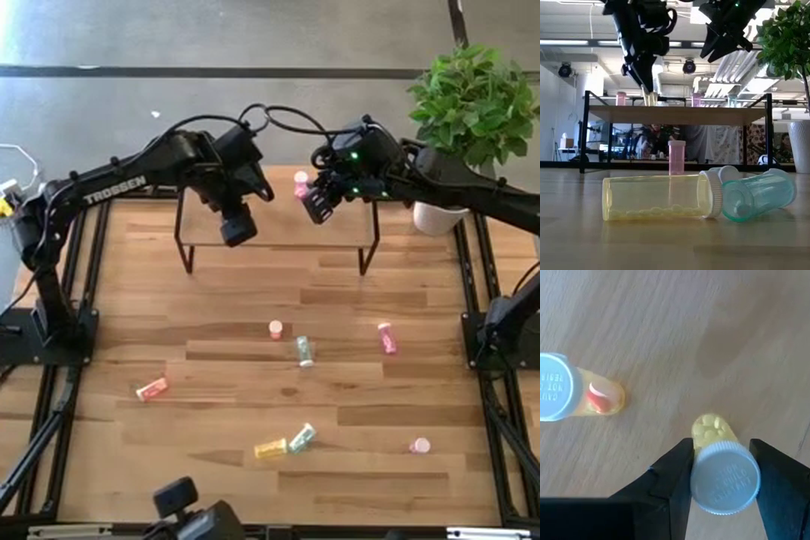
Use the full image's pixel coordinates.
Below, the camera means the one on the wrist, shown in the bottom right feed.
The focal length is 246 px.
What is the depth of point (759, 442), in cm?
10.1
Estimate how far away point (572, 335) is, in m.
0.152
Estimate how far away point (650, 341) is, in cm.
15.0
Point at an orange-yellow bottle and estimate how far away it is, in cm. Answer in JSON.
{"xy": [543, 387], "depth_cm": 9.1}
